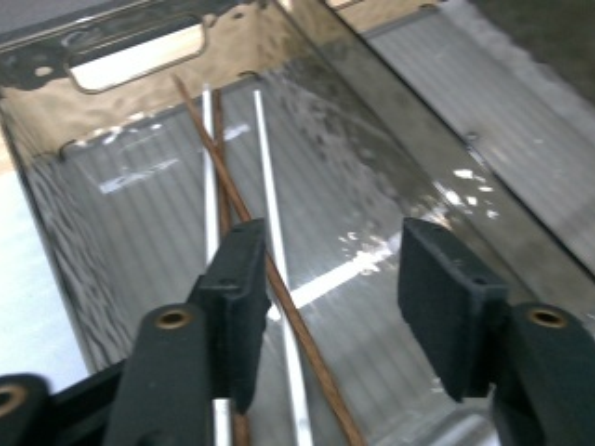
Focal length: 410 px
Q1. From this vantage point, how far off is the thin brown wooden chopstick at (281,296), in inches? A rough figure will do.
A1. 9 in.

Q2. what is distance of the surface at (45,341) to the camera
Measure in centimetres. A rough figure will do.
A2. 21 cm.

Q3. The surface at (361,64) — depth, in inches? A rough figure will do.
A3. 9 in.

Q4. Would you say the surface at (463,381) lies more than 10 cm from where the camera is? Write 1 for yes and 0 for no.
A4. 0

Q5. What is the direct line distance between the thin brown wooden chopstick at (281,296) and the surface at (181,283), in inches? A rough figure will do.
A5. 2 in.

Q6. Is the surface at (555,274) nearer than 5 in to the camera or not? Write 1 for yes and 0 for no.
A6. 0

